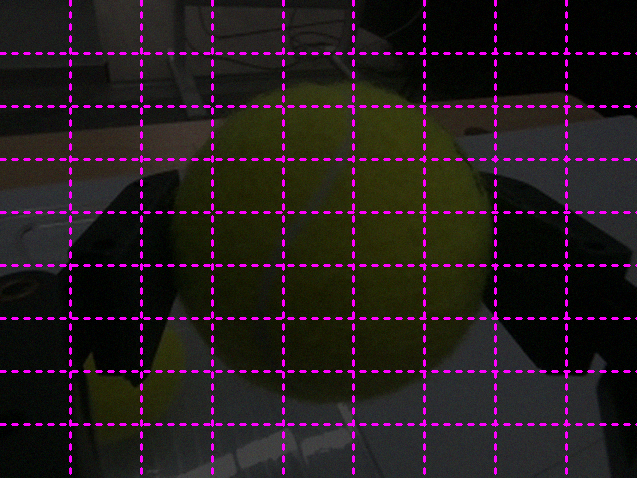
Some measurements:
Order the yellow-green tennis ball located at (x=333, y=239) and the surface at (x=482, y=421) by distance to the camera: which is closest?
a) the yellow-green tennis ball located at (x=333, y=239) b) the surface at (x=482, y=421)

a

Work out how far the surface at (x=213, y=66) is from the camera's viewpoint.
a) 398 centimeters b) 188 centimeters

b

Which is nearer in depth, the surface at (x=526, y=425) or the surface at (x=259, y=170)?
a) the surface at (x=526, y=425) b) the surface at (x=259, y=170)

b

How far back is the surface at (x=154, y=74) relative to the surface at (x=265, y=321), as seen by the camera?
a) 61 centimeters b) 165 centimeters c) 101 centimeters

b

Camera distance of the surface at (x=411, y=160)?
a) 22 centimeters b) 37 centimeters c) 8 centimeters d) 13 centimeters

c

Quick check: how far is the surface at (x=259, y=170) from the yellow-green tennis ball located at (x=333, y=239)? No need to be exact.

2 centimeters

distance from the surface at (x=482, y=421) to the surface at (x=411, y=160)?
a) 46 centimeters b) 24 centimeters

b

